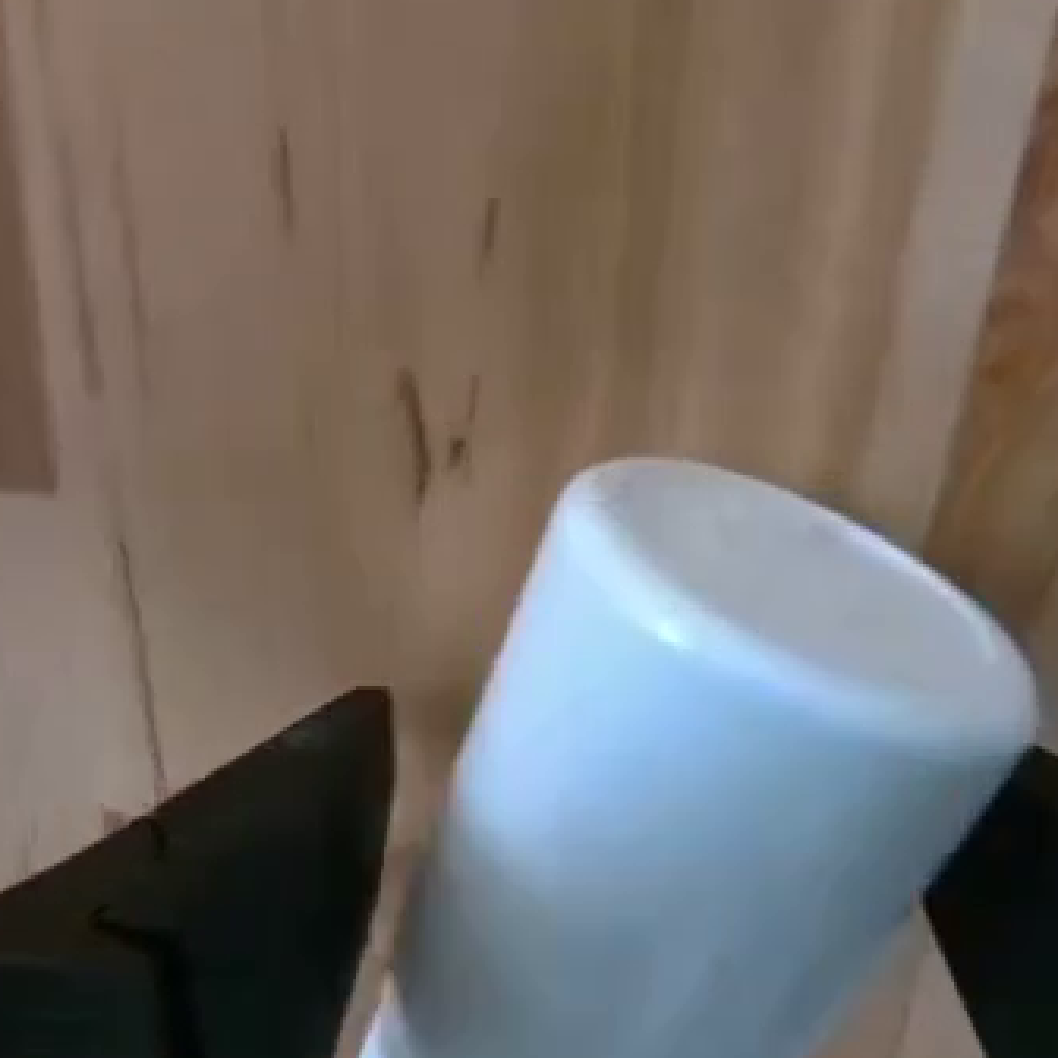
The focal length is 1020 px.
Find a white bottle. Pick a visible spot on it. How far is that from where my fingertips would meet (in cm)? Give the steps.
Where the fingertips would meet: pixel (659, 750), depth ≈ 11.0 cm
White bottle: pixel (750, 738), depth ≈ 6.9 cm
Ahead = object depth − fingertip depth = 6.9 − 11.0 = -4.1 cm
Right of the fingertips ≈ 0.2 cm
Down from the fingertips ≈ -0.8 cm
Distance = √(ahead² + right² + down²) = √((-4.1)² + 0.2² + (-0.8)²) = 4.2 cm
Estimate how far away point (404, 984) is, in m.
0.093
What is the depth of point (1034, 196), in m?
0.092
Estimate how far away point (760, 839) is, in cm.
7.2
